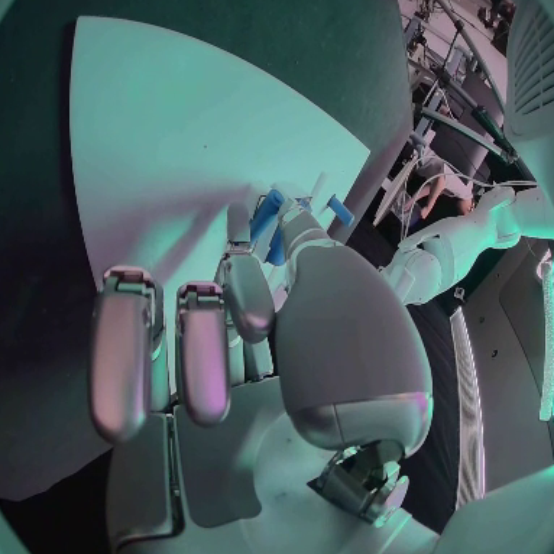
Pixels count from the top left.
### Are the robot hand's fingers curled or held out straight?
The fingers are curled.

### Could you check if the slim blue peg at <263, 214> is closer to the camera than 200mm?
yep

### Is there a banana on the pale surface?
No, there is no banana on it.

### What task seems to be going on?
Picking up small blue objects

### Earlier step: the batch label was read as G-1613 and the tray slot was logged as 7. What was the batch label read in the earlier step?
G-1613

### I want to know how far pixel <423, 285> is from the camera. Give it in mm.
306

